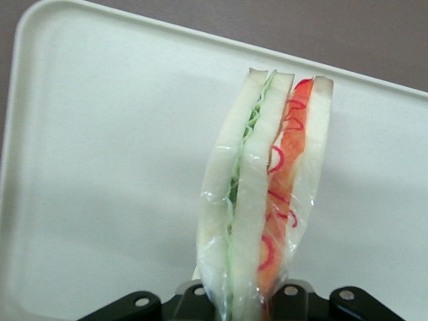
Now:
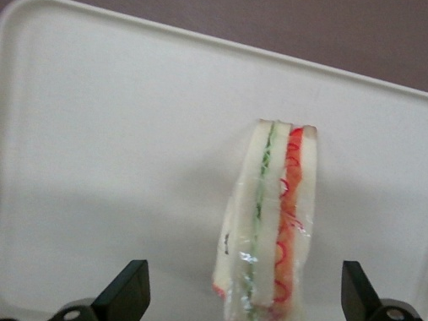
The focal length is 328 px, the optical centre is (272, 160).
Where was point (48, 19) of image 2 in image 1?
[68, 21]
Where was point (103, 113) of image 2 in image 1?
[122, 118]
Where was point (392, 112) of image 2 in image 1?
[418, 120]
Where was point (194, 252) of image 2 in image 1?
hidden
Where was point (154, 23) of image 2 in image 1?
[177, 26]
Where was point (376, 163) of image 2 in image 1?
[400, 172]
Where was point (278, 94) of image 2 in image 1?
hidden
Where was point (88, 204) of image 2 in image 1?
[105, 211]
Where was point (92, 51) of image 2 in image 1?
[112, 55]
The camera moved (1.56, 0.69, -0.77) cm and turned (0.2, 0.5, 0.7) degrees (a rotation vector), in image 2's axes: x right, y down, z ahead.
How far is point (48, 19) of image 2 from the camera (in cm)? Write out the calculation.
Match in image 1: (68, 21)
Lens distortion: small
With the camera's turn undone = (68, 21) rotated by (-0.2, -0.5, -0.7) degrees = (63, 24)
Parallax in x = 63 - 48 = 15 px
Pixels from centre = 63 - 272 = -209 px
Depth = (focal length * move right - pixels from centre * move ahead) / parallax = (328 * 1.56 - (-209) * (-0.77)) / 15 = (511.68 - 160.93) / 15 = 350.75 / 15 = 23.4 cm
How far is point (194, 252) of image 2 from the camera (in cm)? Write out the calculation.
Match in image 1: hidden, so can't triangulate
Depth by eye ≈ 27.5 cm
